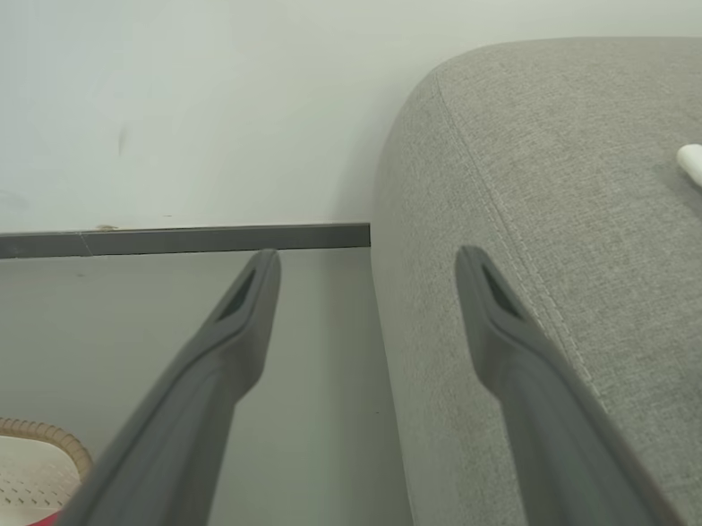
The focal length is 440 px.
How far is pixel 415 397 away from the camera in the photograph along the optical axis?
279 millimetres

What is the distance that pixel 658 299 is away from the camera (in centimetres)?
16.4

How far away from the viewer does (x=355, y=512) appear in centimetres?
42.4

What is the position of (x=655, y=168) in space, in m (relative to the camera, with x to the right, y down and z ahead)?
(0.141, -0.044, 0.201)

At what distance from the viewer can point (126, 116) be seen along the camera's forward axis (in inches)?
18.19

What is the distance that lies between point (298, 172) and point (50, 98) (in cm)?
27.2

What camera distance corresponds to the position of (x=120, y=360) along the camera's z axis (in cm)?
51.4

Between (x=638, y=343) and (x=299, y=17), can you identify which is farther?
(x=299, y=17)

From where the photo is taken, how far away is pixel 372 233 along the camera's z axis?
1.419 feet

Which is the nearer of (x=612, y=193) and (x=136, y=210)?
(x=612, y=193)

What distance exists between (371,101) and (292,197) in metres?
0.16

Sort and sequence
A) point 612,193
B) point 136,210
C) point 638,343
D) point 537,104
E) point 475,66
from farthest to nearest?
point 136,210 → point 475,66 → point 537,104 → point 612,193 → point 638,343

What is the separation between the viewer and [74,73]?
423 millimetres

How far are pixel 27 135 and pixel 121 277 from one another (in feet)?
0.68

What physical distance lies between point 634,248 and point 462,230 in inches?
3.19

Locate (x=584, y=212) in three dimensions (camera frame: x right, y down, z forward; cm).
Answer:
(10.4, -2.3, 19.6)

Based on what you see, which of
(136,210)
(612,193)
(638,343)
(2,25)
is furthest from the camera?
(136,210)

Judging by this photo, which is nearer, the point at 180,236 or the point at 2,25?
the point at 2,25

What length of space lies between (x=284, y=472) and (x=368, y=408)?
11.0cm

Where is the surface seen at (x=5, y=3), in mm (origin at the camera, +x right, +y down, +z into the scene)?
(-307, -232, 369)

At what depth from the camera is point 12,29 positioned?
15.20 inches

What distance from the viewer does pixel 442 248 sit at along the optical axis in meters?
0.25

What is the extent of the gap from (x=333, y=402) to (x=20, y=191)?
0.46 metres
